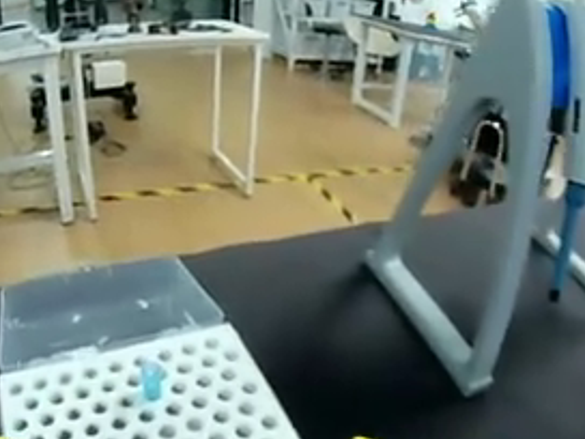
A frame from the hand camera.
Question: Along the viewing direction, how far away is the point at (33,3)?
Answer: The point at (33,3) sits about 434.4 centimetres away.

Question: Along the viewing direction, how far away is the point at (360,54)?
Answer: The point at (360,54) sits about 348.8 centimetres away.

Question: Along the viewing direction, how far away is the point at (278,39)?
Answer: The point at (278,39) sits about 464.6 centimetres away.

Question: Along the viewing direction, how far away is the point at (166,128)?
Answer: The point at (166,128) sits about 271.5 centimetres away.

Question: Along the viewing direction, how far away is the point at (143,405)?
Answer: The point at (143,405) sits about 18.9 centimetres away.

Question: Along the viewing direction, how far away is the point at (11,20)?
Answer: The point at (11,20) sits about 431.2 centimetres away.

